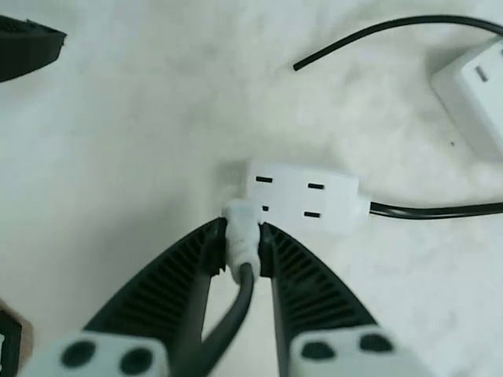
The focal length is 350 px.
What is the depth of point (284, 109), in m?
0.165
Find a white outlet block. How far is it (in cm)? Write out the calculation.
Location: (302, 197)
Edges: (244, 195), (370, 206)
Span in the image = sqrt((370 - 244)^2 + (206 - 195)^2) = 126 px
Actual span: about 5.8 cm
Depth = focal length * actual span / span in the image = 350 * 5.8 / 126 = 16.1 cm
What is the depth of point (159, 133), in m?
0.167
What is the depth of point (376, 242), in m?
0.166
